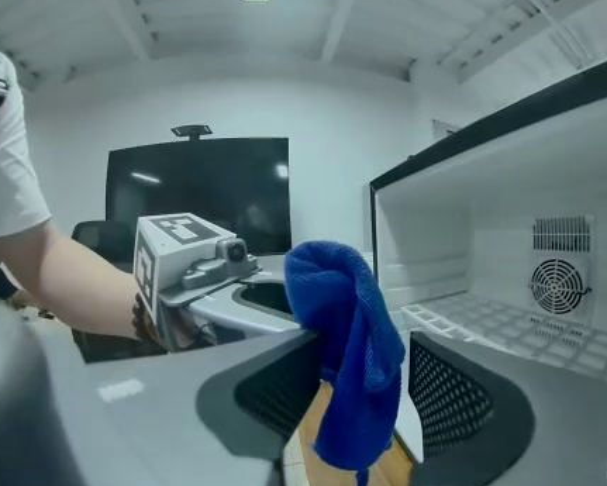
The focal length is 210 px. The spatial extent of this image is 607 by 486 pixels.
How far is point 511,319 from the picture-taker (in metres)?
0.203

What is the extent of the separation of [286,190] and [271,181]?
11.3 centimetres

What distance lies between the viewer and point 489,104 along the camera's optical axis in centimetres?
159.8

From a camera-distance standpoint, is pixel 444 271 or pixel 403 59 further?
pixel 403 59

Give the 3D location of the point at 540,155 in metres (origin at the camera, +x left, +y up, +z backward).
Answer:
(-0.162, 0.062, -0.082)

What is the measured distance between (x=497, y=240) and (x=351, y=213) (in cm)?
150.4

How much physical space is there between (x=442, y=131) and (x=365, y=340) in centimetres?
226.6

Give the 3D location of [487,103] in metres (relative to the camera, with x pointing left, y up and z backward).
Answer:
(-2.107, 1.714, -1.601)

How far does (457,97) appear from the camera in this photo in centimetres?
157.7

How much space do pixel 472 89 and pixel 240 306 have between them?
3.014 meters

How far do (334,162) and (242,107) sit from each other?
36.78 inches

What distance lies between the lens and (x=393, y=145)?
1748 mm

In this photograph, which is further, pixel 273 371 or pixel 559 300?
pixel 559 300

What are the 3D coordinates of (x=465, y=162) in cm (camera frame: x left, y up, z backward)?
(-13.1, 6.7, -13.4)

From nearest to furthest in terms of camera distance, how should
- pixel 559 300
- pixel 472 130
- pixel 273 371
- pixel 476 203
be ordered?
pixel 273 371
pixel 472 130
pixel 559 300
pixel 476 203

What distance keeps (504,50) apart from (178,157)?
2857 millimetres

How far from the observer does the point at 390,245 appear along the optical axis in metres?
0.325

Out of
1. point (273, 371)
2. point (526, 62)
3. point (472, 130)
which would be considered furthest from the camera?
point (526, 62)

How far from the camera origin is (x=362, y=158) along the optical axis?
1.741 meters

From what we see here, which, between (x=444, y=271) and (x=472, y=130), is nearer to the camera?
(x=472, y=130)

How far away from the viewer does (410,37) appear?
130.2 centimetres

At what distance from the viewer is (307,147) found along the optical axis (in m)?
1.719

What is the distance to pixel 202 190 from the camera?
1.304 m
